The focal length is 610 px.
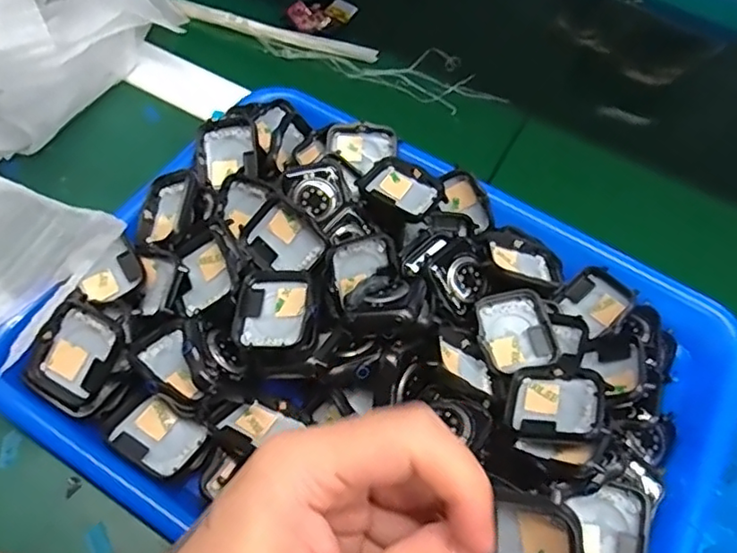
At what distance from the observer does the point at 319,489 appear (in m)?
0.175

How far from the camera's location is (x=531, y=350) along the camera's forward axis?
0.315 metres

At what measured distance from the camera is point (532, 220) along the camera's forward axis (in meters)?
0.353

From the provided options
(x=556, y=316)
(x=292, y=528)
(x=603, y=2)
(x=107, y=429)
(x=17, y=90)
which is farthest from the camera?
(x=603, y=2)

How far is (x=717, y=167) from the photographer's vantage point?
0.972m

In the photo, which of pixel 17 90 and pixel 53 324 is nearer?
pixel 53 324

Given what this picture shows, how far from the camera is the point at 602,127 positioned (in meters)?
1.026

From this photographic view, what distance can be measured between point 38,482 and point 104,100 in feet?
0.820

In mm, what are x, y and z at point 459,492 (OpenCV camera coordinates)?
(26, 61, 171)

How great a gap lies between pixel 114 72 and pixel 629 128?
0.859 meters

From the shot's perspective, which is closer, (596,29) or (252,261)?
(252,261)

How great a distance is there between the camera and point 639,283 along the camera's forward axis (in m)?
0.341

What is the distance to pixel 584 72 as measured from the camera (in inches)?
38.79

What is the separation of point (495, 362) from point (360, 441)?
0.486 feet

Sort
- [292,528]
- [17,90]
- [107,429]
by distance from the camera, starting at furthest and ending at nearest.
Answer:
1. [17,90]
2. [107,429]
3. [292,528]

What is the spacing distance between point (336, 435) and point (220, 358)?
12.4 cm

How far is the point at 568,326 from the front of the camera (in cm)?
31.6

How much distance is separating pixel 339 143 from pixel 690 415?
0.809 feet

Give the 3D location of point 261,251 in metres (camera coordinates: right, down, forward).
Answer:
(-0.058, -0.013, 0.328)

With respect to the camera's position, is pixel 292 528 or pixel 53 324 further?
pixel 53 324

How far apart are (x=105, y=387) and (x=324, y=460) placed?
6.32 inches

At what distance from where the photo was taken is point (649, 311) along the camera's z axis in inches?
13.31

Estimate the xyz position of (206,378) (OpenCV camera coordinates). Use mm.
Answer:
(-74, 47, 276)
